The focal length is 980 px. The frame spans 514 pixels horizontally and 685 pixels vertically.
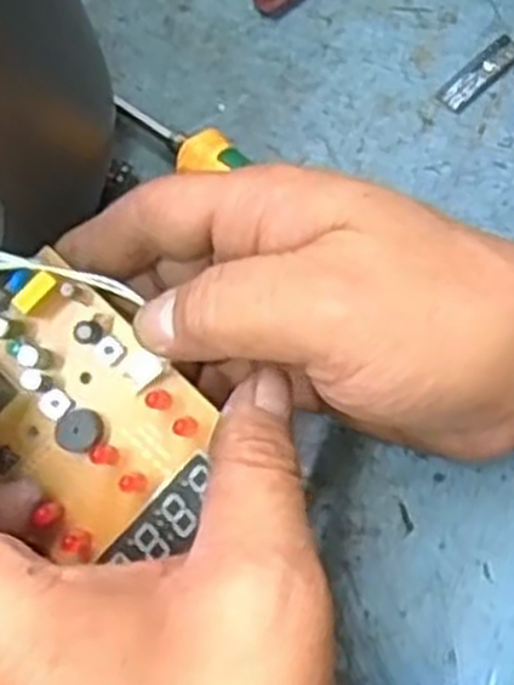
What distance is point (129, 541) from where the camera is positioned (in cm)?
27.3

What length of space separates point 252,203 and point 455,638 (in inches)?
5.70

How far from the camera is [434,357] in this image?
243mm

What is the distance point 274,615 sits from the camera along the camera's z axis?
0.225 m

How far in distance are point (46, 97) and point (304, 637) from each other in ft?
0.613

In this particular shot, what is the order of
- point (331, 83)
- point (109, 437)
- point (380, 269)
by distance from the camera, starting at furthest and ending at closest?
point (331, 83) → point (109, 437) → point (380, 269)

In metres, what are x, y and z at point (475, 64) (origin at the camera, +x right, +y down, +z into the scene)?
(0.086, -0.109, 0.370)

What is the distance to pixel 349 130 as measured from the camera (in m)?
0.368

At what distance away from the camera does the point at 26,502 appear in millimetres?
282

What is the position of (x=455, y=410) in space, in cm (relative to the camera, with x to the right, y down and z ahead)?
(5.1, 1.7, 25.3)

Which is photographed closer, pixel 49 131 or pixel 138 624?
pixel 138 624

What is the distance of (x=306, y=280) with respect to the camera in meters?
0.247

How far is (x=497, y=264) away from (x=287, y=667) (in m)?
0.111

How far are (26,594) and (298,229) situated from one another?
4.33 inches

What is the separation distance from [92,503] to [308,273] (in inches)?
3.88

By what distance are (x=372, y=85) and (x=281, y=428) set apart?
0.172 metres

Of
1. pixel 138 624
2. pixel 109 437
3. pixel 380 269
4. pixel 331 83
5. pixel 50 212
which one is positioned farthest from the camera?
pixel 331 83

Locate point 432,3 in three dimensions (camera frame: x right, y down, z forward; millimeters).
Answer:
(72, -140, 384)

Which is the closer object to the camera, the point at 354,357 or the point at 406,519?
the point at 354,357

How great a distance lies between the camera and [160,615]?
22.4 centimetres

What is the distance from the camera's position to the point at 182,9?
0.403 meters

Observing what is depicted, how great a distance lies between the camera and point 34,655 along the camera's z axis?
0.211 metres
